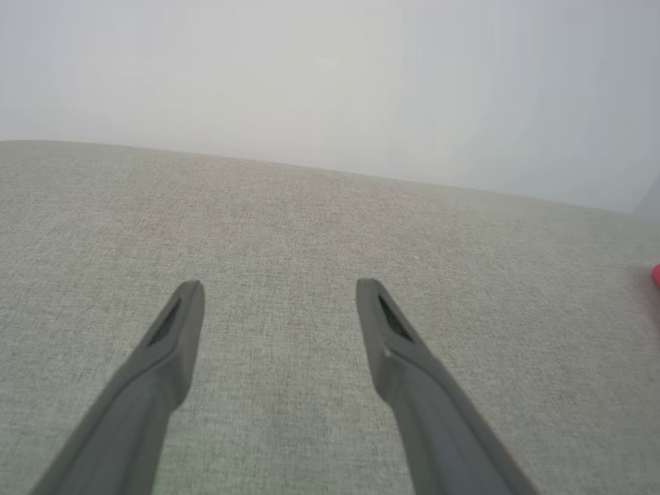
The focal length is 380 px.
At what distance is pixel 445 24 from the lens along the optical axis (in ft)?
1.592

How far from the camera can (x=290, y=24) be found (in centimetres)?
47.2

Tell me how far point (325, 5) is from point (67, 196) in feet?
1.230

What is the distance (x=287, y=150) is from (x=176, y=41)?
0.210 m

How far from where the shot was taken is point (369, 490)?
6.47 inches

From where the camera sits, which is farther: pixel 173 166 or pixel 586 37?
pixel 586 37

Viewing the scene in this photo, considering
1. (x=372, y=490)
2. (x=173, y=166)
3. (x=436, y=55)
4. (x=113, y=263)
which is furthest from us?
(x=436, y=55)

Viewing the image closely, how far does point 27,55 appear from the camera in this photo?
0.460 meters

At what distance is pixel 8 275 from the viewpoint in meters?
0.213

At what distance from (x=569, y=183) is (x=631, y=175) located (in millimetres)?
104

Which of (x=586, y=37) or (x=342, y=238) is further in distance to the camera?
(x=586, y=37)

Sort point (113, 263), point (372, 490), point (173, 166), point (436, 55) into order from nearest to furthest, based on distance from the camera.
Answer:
point (372, 490), point (113, 263), point (173, 166), point (436, 55)

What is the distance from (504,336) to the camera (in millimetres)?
242

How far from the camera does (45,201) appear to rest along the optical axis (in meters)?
0.279

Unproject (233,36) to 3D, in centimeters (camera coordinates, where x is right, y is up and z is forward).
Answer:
(-12.4, 27.5, 47.4)

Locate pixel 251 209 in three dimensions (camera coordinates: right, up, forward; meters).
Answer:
(-0.065, 0.031, 0.312)

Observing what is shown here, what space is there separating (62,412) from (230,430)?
7.6cm

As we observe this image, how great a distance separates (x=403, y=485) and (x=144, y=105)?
0.549m

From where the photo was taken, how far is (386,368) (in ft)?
0.270

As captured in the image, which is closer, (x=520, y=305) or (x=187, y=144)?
(x=520, y=305)

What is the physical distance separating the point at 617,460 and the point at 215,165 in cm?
35.9

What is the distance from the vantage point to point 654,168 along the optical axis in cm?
65.5

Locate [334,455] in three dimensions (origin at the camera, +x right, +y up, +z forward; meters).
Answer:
(0.002, -0.090, 0.171)
